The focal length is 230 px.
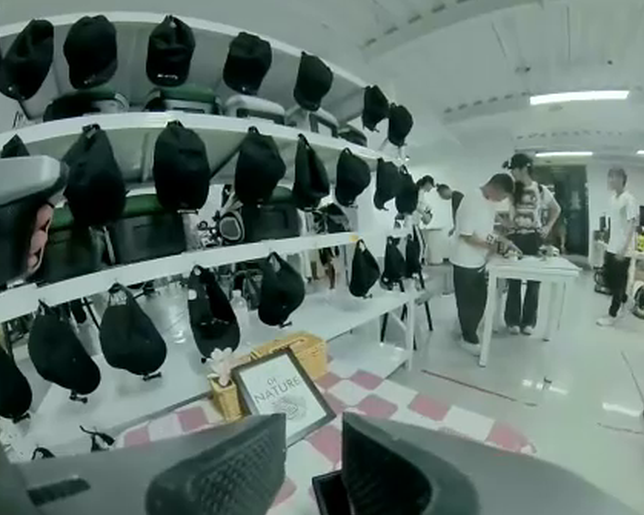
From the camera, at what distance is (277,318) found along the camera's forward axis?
0.749 metres

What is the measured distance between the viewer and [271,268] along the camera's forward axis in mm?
728

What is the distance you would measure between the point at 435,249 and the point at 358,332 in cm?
313.7

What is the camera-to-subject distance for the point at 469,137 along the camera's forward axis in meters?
3.557

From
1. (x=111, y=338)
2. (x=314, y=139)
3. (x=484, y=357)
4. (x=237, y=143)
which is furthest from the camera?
(x=484, y=357)

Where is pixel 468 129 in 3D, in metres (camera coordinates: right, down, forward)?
(2.387, -2.181, 3.385)

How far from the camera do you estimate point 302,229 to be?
41.25 inches

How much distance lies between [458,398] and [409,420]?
1085mm

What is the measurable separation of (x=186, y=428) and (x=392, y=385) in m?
0.501

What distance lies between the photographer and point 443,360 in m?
1.540

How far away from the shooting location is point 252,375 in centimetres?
43.9

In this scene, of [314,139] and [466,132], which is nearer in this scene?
[314,139]

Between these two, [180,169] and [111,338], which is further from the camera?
[180,169]

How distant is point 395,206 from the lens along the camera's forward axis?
1344mm

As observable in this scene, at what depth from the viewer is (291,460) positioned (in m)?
0.304

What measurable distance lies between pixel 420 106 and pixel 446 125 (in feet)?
2.111

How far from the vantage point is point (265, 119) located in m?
0.946

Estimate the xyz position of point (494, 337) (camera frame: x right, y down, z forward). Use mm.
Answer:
(1590, 666, 1769)

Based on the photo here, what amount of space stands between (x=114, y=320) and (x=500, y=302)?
9.019 feet

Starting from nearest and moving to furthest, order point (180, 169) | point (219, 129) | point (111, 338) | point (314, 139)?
point (111, 338) < point (180, 169) < point (219, 129) < point (314, 139)

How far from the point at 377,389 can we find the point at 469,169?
4.350m

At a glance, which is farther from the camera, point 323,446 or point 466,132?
point 466,132

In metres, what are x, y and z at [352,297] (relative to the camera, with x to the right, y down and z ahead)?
(0.197, 0.251, 1.452)
